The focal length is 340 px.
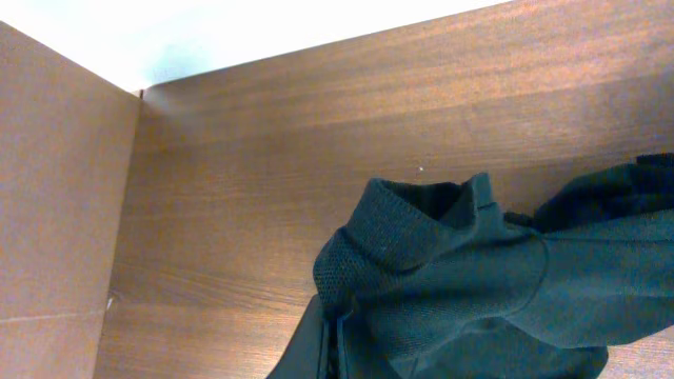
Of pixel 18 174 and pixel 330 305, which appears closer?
pixel 330 305

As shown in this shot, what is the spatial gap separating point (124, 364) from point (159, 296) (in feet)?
0.396

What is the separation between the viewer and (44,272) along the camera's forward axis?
0.510 m

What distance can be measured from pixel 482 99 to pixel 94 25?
0.600m

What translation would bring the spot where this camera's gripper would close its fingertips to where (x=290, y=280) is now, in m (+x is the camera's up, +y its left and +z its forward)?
(-0.094, 0.066, 0.387)

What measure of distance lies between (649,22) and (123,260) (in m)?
0.843

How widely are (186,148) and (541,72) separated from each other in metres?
0.571

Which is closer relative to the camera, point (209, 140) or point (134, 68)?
point (209, 140)

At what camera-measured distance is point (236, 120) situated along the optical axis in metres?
0.595

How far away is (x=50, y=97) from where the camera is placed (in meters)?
0.535

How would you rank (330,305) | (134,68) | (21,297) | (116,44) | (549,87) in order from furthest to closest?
(134,68) > (116,44) > (21,297) > (549,87) > (330,305)

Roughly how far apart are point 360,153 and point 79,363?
56.3 centimetres

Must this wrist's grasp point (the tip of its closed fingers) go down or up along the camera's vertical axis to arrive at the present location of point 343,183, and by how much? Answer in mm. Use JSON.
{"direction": "up", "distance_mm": 43}

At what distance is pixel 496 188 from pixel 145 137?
2.070 ft

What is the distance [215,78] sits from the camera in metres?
0.639

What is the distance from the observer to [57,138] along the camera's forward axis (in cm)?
54.0

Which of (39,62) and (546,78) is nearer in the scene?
(546,78)

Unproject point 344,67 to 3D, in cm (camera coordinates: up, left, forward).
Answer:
(19.4, -1.1, 54.2)

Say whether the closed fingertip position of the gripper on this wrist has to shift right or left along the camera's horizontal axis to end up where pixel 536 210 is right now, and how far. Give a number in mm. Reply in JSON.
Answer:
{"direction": "right", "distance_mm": 231}

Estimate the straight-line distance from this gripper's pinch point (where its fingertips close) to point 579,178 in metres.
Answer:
0.376

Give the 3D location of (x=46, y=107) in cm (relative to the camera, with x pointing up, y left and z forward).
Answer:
(12.9, 45.6, 53.0)

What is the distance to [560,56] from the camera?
1.414ft

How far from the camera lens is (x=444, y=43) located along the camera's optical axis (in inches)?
19.34

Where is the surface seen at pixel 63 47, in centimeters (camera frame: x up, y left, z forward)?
(23.4, 45.1, 55.7)

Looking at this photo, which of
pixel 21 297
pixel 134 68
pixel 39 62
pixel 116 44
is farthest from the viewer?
pixel 134 68

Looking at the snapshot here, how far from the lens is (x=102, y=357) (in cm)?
56.6

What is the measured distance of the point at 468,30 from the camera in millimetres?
484
